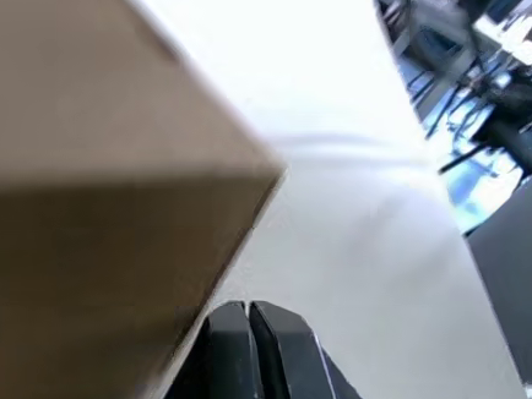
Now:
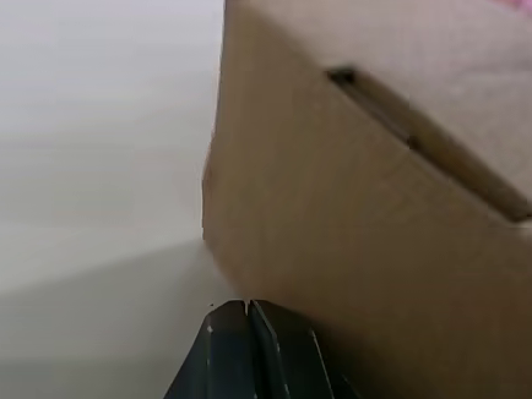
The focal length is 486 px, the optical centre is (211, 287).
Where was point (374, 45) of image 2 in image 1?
out of view
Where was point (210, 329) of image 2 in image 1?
on the gripper
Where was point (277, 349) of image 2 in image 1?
on the gripper
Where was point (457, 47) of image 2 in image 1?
out of view
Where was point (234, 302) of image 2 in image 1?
on the gripper
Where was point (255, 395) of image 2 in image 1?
on the gripper
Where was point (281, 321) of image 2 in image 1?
on the gripper
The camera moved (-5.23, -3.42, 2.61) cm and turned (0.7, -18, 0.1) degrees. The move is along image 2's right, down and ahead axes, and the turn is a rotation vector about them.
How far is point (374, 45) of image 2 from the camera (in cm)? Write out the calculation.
Same point in image 1: out of view, so can't triangulate
Depth by eye ≈ 6.8 cm
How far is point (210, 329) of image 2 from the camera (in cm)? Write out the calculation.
Same point in image 1: it moves with the camera, so can't triangulate
Depth by eye ≈ 7.7 cm
